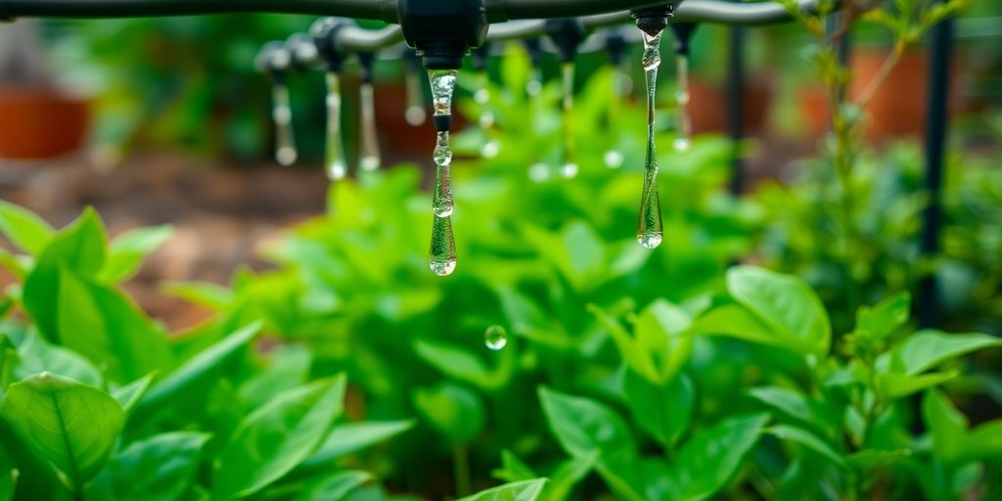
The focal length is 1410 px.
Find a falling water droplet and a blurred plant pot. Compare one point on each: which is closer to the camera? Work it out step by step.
Falling water droplet: at (651, 160), depth ~ 47.0 cm
Blurred plant pot: at (886, 101), depth ~ 192.0 cm
Compare the depths: 47.0 < 192.0
Closer to the camera: falling water droplet
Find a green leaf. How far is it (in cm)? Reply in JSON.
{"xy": [58, 258], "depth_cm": 59.9}
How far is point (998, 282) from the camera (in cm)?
80.3
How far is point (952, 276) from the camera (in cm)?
79.4
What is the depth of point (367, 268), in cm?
68.8
